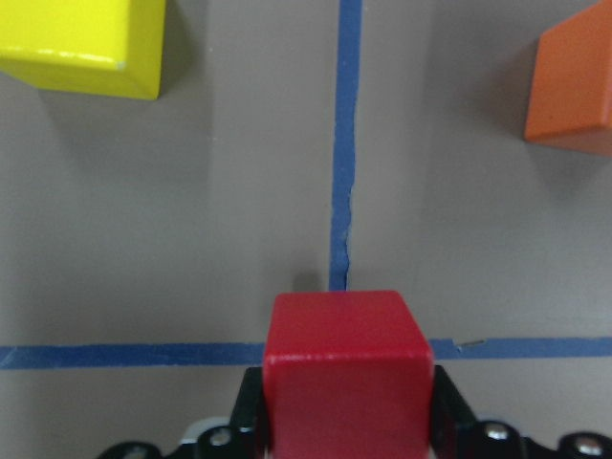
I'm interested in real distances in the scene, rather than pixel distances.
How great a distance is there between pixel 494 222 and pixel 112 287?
0.170 metres

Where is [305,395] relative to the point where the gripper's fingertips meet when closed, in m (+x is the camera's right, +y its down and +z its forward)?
(-0.013, -0.009, -0.028)

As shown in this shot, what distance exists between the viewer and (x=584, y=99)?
0.165 meters

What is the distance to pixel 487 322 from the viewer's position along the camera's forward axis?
8.08 inches

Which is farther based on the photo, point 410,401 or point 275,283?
point 275,283

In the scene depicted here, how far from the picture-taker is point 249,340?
0.194 metres

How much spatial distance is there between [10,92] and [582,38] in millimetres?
225

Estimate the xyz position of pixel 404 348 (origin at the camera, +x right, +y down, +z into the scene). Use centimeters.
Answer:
(2.8, 3.6, 13.3)

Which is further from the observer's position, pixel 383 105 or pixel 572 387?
pixel 572 387

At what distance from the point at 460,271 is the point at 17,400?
0.199 m

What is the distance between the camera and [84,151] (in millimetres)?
180

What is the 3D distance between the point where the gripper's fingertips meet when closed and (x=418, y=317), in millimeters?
58

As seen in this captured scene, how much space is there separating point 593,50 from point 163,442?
0.769 feet

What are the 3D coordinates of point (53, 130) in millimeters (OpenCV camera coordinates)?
(-104, -40, 178)

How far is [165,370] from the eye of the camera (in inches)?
7.51

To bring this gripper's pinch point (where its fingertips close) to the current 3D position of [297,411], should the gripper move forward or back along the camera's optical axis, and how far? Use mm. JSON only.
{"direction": "back", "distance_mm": 28}

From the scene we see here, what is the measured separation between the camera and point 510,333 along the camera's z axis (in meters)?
0.207

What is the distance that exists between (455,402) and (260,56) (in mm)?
148

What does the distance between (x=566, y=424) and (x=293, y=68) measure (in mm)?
211

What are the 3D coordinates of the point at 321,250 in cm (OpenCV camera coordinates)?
(0.5, 0.9, 19.4)

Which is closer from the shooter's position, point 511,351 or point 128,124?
point 128,124

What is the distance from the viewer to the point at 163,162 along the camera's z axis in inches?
7.22

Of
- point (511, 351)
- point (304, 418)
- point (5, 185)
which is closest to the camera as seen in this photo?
point (304, 418)

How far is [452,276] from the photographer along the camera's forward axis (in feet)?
0.662

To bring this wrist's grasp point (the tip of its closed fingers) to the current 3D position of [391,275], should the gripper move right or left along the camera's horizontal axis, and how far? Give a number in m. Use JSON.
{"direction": "right", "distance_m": 0.025}

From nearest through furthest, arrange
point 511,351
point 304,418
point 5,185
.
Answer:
point 304,418
point 5,185
point 511,351

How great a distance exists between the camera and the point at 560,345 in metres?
0.211
